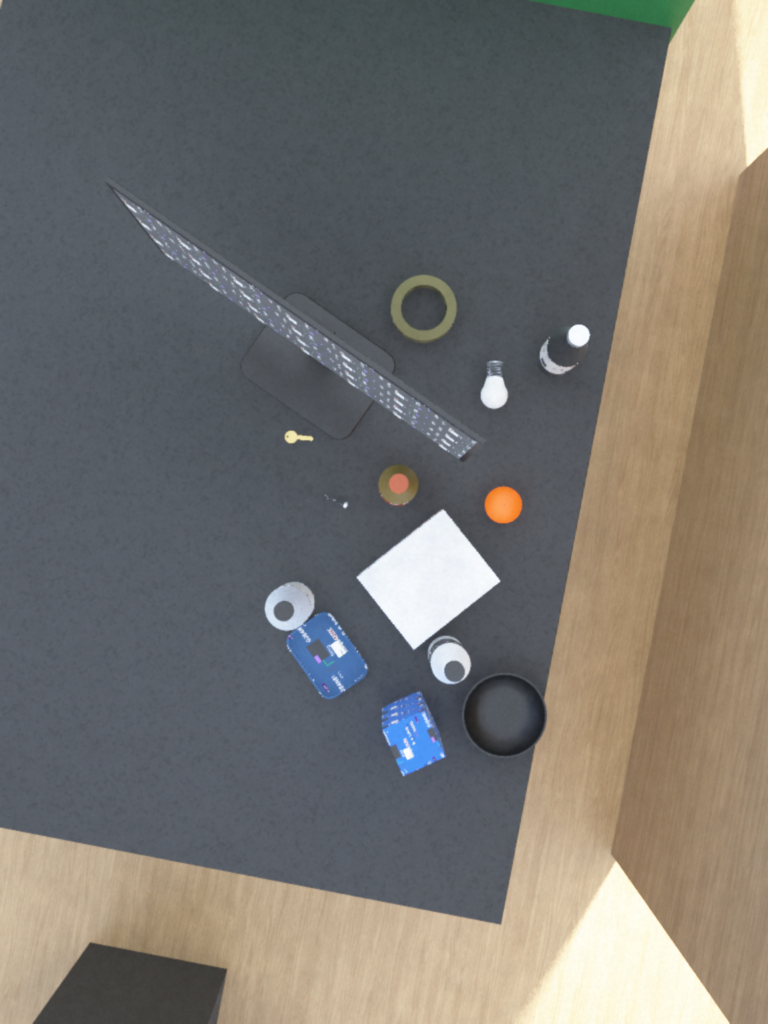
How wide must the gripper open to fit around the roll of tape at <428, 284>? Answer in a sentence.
That'd be about 0.11 m.
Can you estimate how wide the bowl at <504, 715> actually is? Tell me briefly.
0.14 m wide.
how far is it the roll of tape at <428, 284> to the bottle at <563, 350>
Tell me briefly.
0.28 m or so.
